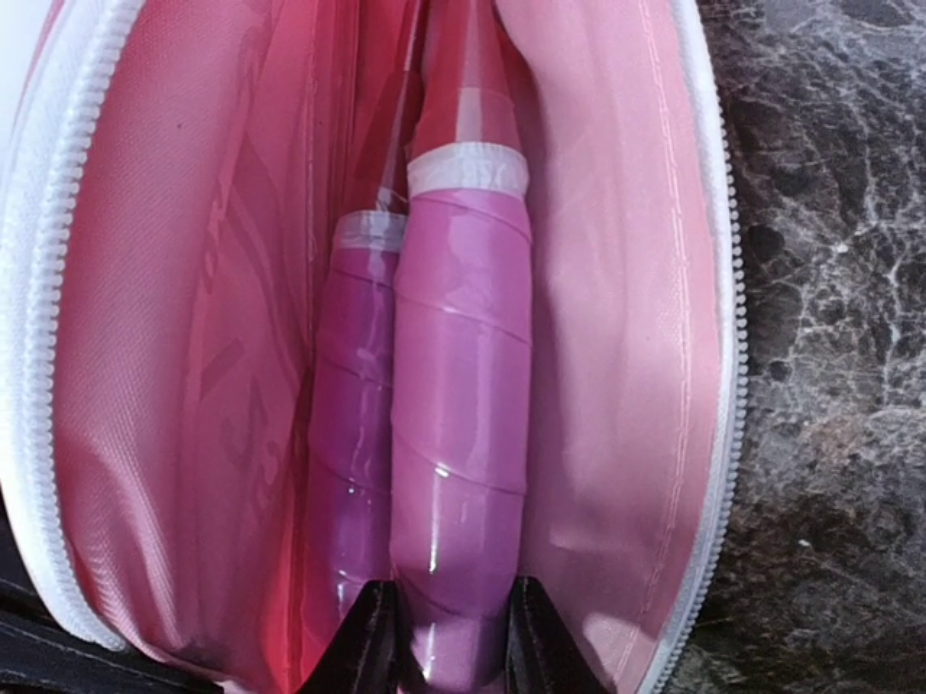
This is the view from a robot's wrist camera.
Starting from the current fingertip position, how should the arm move in the gripper frame to reach the white zip near (60,109)?
Options: left: 5 centimeters, up: 9 centimeters and back: 1 centimeter | right: 5 centimeters, up: 9 centimeters and back: 1 centimeter | left: 5 centimeters, down: 9 centimeters and back: 1 centimeter | right: 5 centimeters, down: 9 centimeters and back: 1 centimeter

left: 5 centimeters, up: 9 centimeters and back: 1 centimeter

